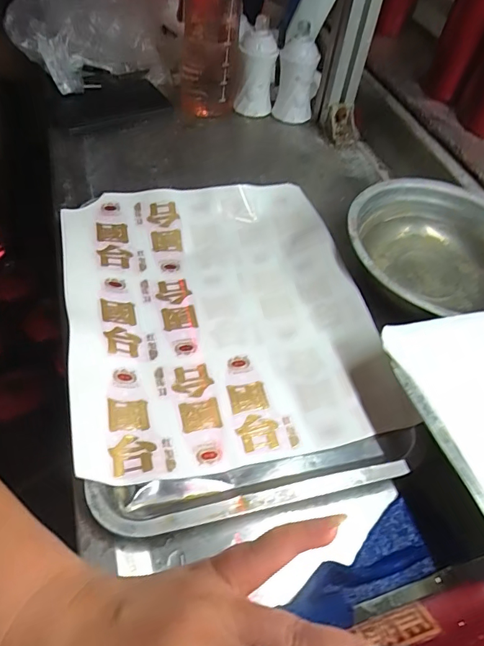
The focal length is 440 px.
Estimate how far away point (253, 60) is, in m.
0.609
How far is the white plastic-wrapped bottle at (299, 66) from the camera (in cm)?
62.9
